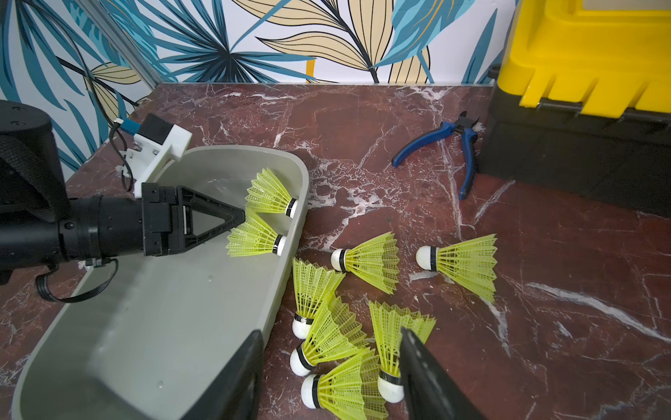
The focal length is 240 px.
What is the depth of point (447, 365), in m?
0.235
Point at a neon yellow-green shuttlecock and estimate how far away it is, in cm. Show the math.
Location: (269, 198)
Edges: (249, 188), (289, 194)
Span in pixels = √((289 − 249)² + (194 − 188)²) = 40 px
Real span ≈ 5.7 cm
Distance = focal length × real span / span in pixels = 240 × 5.7 / 40 = 34.2 cm
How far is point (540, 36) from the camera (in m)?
0.196
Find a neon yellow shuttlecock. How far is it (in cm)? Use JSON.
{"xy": [390, 318], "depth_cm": 21.7}
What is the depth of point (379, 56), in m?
0.471
